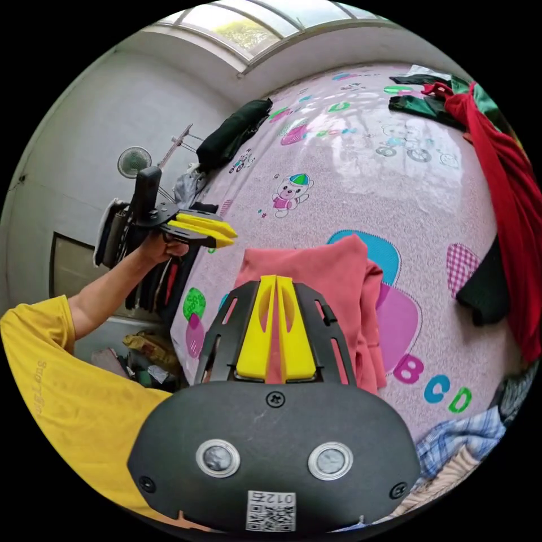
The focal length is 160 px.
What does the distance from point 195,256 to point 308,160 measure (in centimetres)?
48.0

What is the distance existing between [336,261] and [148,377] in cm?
267.5

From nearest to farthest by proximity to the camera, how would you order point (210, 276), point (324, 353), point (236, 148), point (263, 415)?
point (263, 415) → point (324, 353) → point (210, 276) → point (236, 148)

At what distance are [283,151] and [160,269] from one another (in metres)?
0.60

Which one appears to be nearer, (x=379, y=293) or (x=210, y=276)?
(x=379, y=293)

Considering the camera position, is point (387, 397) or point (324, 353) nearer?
point (324, 353)

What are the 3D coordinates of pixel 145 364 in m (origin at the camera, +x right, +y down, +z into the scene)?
(-1.757, 1.203, 1.574)

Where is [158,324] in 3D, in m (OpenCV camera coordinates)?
(-1.582, 0.658, 1.815)

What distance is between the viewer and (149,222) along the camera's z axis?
0.657 feet

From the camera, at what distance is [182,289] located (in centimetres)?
53.0

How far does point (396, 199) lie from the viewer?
190 millimetres

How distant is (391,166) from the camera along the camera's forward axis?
0.20 meters

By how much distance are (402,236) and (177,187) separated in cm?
119.5

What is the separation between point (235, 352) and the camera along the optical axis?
0.214 feet

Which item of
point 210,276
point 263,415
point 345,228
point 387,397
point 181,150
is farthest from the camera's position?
point 181,150

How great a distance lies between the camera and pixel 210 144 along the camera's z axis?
0.61 metres

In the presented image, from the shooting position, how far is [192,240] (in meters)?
0.21

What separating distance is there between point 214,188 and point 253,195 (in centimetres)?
39.1

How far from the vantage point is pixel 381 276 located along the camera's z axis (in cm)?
18.4

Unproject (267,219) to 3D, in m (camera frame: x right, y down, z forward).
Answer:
(-0.012, -0.135, 0.357)

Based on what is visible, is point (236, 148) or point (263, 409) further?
point (236, 148)

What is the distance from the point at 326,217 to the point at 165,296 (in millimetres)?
638

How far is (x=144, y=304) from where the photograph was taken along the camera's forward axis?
1.641 ft
